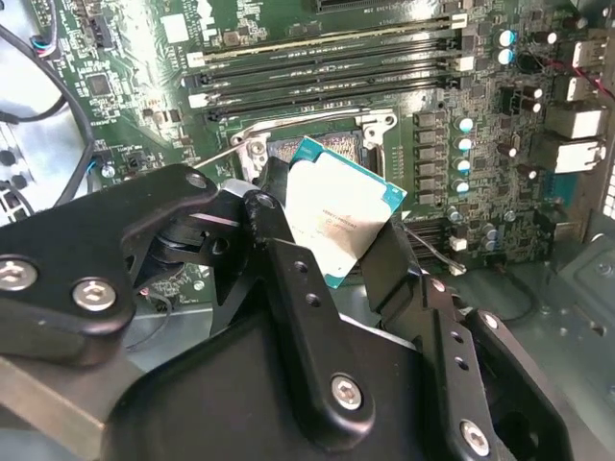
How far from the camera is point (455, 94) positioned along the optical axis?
9.03 inches

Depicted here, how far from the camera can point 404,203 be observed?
26.1 centimetres

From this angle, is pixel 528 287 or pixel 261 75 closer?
pixel 261 75

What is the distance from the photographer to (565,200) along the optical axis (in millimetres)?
251

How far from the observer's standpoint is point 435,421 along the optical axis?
70mm

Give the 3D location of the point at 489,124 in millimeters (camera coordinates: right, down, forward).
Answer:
(115, -66, 237)

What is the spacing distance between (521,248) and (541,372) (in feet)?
0.67

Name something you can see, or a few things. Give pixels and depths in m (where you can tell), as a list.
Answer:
- socket (332, 145)
- cpu (339, 220): 0.146 m

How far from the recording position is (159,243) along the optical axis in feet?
0.33

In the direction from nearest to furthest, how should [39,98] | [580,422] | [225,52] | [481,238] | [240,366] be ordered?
1. [240,366]
2. [580,422]
3. [225,52]
4. [39,98]
5. [481,238]

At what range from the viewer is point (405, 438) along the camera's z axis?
0.07 meters

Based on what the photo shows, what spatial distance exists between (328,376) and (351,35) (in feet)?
0.66

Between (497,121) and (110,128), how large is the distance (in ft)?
0.79

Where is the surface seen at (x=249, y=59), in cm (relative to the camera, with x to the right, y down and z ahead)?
(-3.2, -9.7, 21.5)

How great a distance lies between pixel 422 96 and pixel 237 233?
171mm

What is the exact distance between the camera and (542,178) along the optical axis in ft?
0.83

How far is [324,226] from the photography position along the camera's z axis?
0.15 meters

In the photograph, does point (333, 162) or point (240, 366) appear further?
point (333, 162)
